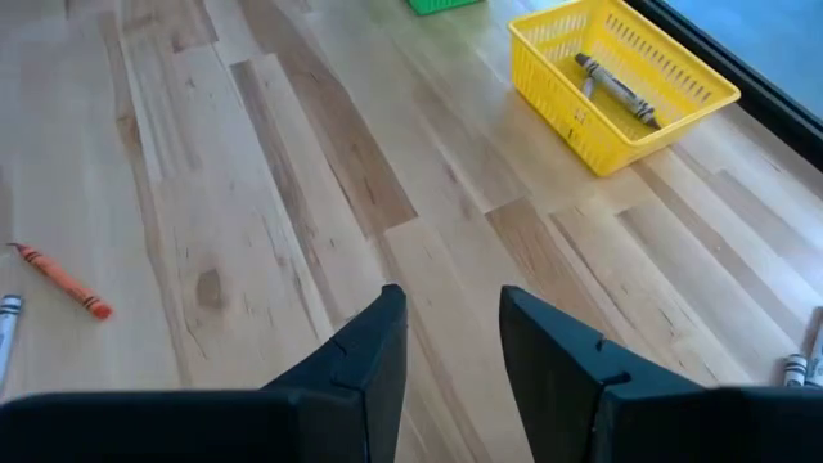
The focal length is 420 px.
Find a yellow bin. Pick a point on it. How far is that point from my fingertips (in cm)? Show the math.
Where the fingertips would meet: pixel (460, 302), depth ~ 10.9 cm
Yellow bin: pixel (596, 27), depth ~ 38.4 cm
Ahead = object depth - fingertip depth = 38.4 - 10.9 = 27.5 cm
Right of the fingertips ~ 15.3 cm
Down from the fingertips ~ -20.7 cm
Distance = sqrt(ahead**2 + right**2 + down**2) = sqrt(27.5**2 + 15.3**2 + (-20.7)**2) = 37.7 cm
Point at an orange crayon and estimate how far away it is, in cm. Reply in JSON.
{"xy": [44, 264], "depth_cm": 27.9}
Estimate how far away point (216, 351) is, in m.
0.26
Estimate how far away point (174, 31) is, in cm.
41.7
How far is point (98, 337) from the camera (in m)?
0.26
